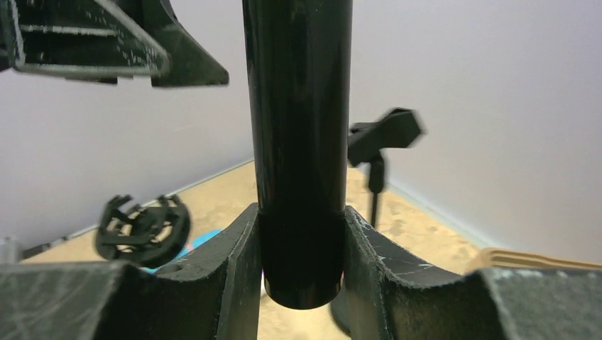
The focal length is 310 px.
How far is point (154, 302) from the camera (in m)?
0.043
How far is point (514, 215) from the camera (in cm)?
51.5
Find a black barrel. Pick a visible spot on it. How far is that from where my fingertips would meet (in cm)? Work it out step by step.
Where the fingertips would meet: pixel (302, 228), depth ≈ 14.8 cm
Black barrel: pixel (297, 30), depth ≈ 8.8 cm
Forward = object depth − fingertip depth = 8.8 − 14.8 = -6.0 cm
Right of the fingertips ≈ -0.1 cm
Down from the fingertips ≈ -6.8 cm
Distance = √(forward² + right² + down²) = √((-6.0)² + (-0.1)² + (-6.8)²) = 9.1 cm
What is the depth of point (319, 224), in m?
0.111
